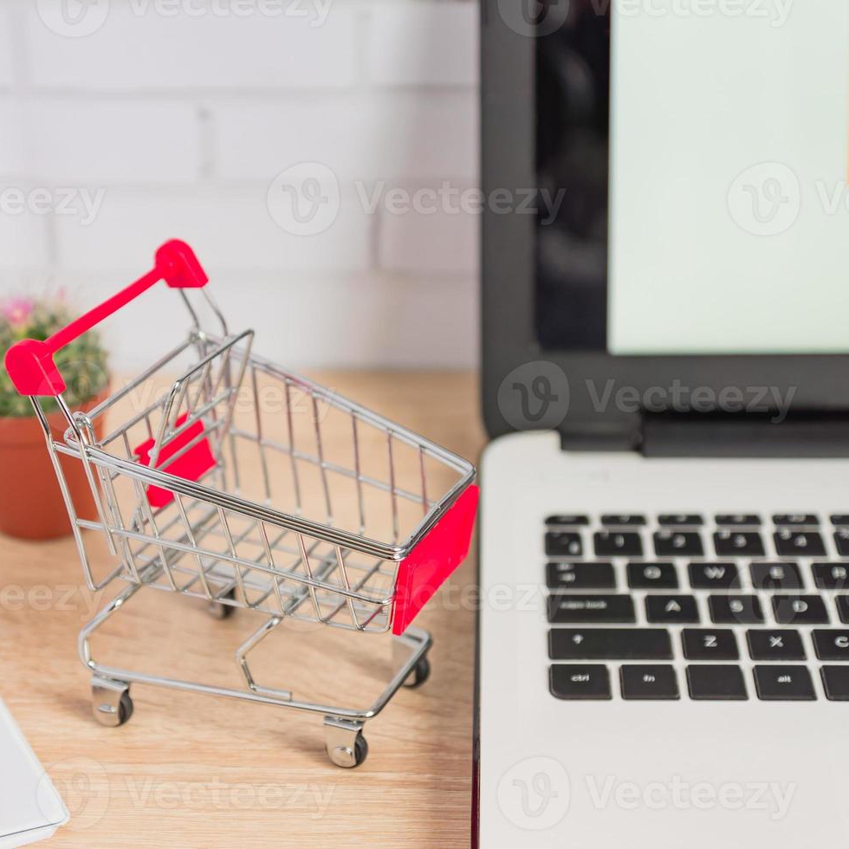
What's the camera's distance to the terracotta flower pot? Don't use digits. Sixty-four centimetres.
What's the depth to the shopping cart base? Don't use digits. Fifty-three centimetres.
Which is farther out, pixel (688, 299) or the red cart handle? Pixel (688, 299).
what depth is the black keyboard key at pixel (610, 644) at
Don't use digits. Fifty-four centimetres.
